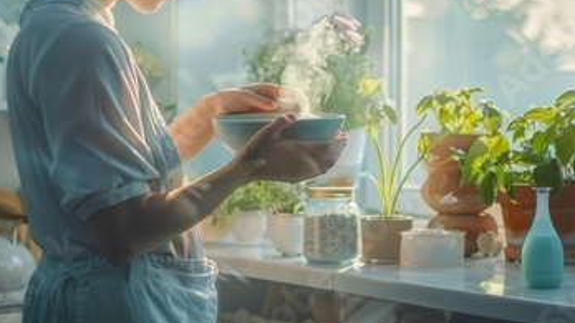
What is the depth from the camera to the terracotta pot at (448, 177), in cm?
218.0
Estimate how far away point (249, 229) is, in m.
2.447
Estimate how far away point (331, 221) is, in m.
2.147
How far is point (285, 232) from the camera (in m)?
2.271
